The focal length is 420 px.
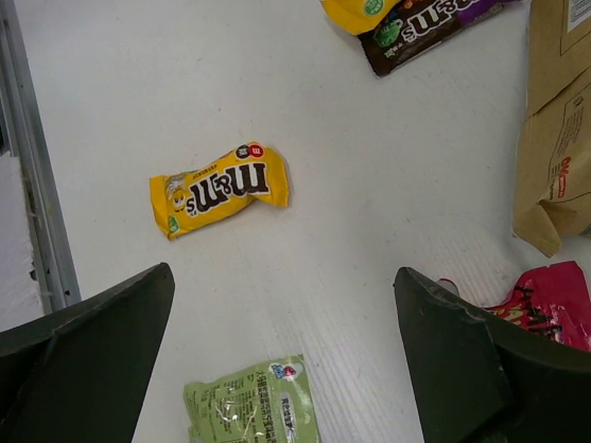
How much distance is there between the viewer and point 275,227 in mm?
343

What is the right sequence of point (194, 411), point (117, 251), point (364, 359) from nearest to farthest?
point (364, 359)
point (194, 411)
point (117, 251)

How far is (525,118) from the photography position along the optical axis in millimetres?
259

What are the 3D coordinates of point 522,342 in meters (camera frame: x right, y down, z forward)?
(0.044, 0.024, 0.079)

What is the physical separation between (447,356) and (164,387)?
300 mm

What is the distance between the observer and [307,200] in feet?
1.112

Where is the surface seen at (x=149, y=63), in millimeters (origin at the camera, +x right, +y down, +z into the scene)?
(-156, -168, 445)

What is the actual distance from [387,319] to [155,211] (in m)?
0.221

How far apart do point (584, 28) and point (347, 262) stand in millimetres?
202

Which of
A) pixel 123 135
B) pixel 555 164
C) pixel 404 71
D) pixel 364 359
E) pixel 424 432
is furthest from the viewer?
pixel 123 135

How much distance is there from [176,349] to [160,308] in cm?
22.9

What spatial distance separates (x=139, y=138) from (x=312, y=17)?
0.205m

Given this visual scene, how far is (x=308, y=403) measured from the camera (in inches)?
11.62

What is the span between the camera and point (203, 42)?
425 mm

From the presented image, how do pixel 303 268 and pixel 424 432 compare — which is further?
pixel 303 268

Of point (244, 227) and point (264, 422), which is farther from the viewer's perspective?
point (244, 227)

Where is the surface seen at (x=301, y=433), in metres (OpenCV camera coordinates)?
(0.005, 0.149, 0.287)

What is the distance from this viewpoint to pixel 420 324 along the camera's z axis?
119mm

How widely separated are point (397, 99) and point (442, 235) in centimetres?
11.8

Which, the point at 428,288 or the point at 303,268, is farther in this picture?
the point at 303,268

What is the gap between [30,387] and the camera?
0.235 ft

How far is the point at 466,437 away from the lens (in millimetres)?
86

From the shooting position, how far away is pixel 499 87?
0.309 m
